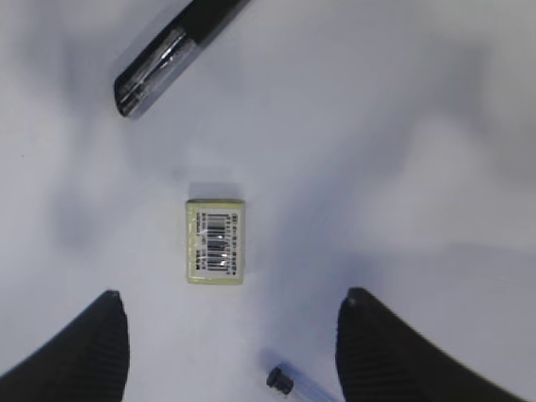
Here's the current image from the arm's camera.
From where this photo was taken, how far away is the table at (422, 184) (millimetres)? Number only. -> 176
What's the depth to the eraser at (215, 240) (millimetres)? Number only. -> 174
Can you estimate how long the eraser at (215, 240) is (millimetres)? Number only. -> 32
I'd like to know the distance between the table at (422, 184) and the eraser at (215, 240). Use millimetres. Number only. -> 81
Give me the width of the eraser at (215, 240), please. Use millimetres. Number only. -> 22
